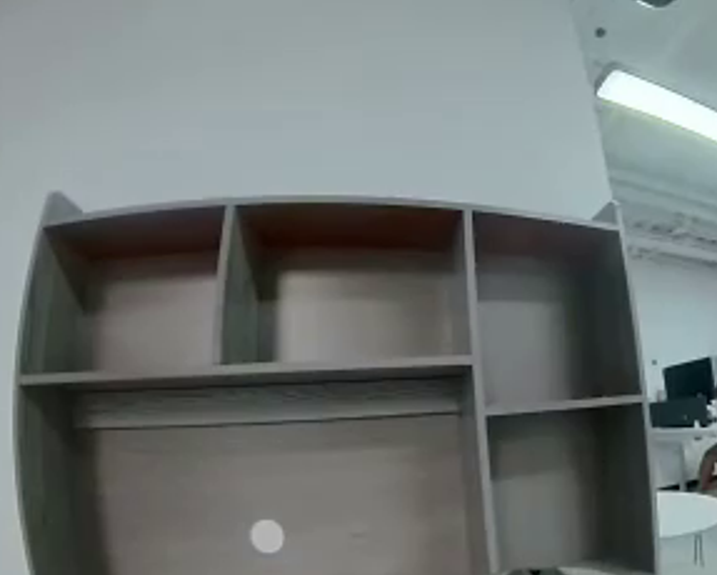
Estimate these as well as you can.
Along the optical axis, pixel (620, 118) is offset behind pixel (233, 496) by 160 centimeters.
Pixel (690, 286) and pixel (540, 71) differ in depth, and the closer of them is pixel (540, 71).
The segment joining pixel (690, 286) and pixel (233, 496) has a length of 480 centimeters.
